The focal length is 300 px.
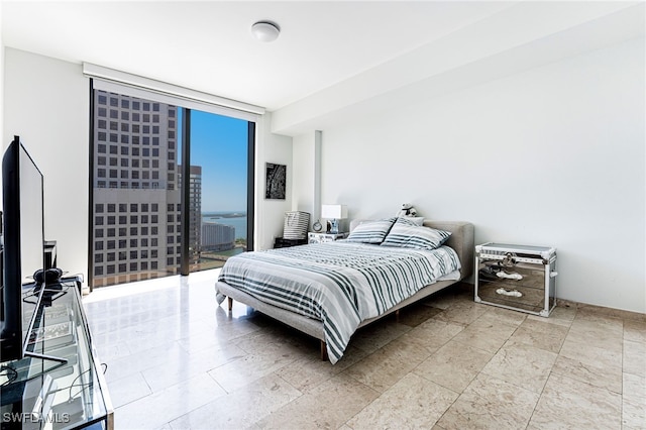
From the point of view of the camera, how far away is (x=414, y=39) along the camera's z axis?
3.11 metres

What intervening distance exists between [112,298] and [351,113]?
385 centimetres

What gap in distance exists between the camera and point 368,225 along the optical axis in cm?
401

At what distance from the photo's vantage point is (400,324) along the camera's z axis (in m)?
2.68

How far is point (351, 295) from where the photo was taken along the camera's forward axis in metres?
2.08

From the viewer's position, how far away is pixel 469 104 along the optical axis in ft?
11.9

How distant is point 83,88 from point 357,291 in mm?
3972

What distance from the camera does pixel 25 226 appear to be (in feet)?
3.30

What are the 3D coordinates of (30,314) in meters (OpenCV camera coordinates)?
(-1.27, 0.43, 1.31)

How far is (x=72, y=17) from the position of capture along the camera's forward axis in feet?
8.80

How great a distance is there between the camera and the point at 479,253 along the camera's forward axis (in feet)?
10.4

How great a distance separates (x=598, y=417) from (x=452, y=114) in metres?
3.24

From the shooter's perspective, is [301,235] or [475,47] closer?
[475,47]

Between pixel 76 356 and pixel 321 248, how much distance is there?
2.45m

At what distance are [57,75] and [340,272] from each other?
3927 millimetres

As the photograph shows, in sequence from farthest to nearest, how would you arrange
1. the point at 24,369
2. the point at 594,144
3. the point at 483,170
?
1. the point at 483,170
2. the point at 594,144
3. the point at 24,369

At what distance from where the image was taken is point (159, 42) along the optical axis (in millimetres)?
3086

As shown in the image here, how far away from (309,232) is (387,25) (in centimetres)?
332

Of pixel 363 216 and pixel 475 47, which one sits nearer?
pixel 475 47

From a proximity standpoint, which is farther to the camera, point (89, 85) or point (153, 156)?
point (153, 156)

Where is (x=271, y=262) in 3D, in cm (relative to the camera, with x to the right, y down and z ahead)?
(-46, 42, 264)

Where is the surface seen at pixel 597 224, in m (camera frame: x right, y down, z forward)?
(2.59, 0.09, 2.83)

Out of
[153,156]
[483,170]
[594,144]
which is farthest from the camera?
[153,156]
